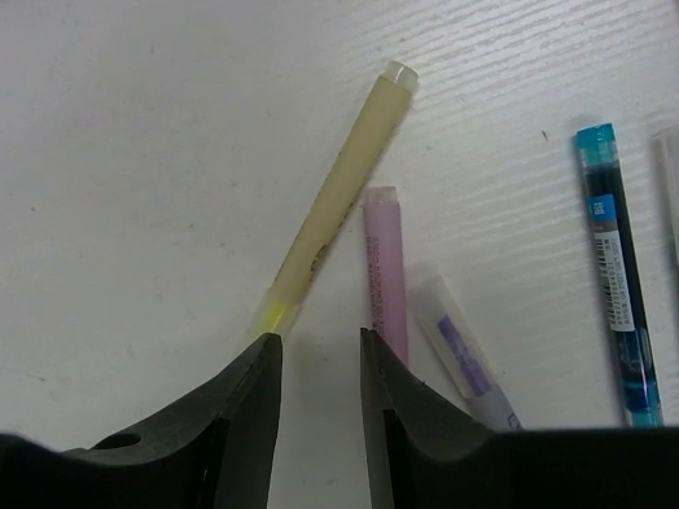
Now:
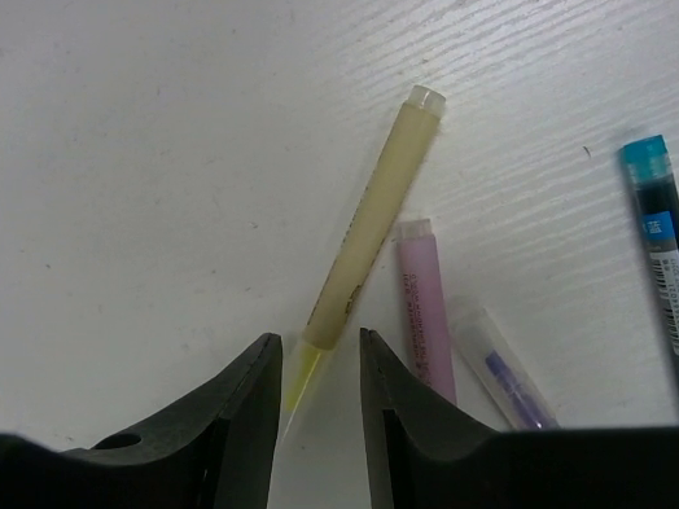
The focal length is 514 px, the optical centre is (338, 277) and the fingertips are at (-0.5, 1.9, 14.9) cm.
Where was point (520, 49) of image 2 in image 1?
[490, 35]
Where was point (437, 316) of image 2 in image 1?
[396, 279]
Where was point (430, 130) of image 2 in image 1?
[402, 104]
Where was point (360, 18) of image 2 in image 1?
out of view
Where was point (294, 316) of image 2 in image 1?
[264, 273]
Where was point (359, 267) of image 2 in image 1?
[328, 228]
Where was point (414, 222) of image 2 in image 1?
[380, 188]
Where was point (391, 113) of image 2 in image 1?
[368, 85]
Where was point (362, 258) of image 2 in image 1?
[331, 220]
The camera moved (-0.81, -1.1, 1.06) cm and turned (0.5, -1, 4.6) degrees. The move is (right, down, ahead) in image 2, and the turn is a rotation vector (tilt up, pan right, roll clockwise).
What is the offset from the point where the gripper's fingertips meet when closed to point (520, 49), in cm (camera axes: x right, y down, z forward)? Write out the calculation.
Match in image 1: (490, 35)
Lens distortion: small
With the camera's turn undone = (490, 35) rotated by (-0.5, 1, -4.6) degrees = (479, 28)
Disparity in x = 479 − 520 = -41 px
Pixels from centre = 479 − 338 = 141 px
Depth = (focal length × move right − pixels from centre × move ahead) / disparity = (514 × (-0.81) − 141 × 1.06) / (-41) = (-416.34 − 149.46) / (-41) = -565.8 / (-41) = 13.8 cm
Right of the camera = (x − centre x) × depth / focal length = (520 − 338) × 13.8 / 514 = 4.9 cm
Down from the camera = (y − centre y) × depth / focal length = (49 − 277) × 13.8 / 514 = -6.1 cm
Offset = (right, down, depth) − fingertips = (4.9, -6.1, 13.8) − (-0.5, 1.9, 14.9) = (5.4, -8.0, -1.1) cm
Would the fingertips close on that exact spot? no
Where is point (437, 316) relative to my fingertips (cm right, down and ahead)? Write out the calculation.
Match in image 1: (396, 279)
Lens distortion: small
With the camera's turn undone = (396, 279) rotated by (-0.5, 1, -4.6) degrees = (405, 278)
Disparity in y = 278 − 316 = -38 px
Pixels from centre = 278 − 277 = 1 px
Depth = (focal length × move down − pixels from centre × move ahead) / disparity = (514 × (-1.1) − 1 × 1.06) / (-38) = (-565.4 − 1.06) / (-38) = -566.46 / (-38) = 14.9 cm
Right of the camera = (x − centre x) × depth / focal length = (437 − 338) × 14.9 / 514 = 2.9 cm
Down from the camera = (y − centre y) × depth / focal length = (316 − 277) × 14.9 / 514 = 1.1 cm
Offset = (right, down, depth) − fingertips = (2.9, 1.1, 14.9) − (-0.5, 1.9, 14.9) = (3.4, -0.8, 0.0) cm
Would the fingertips close on that exact spot? maybe
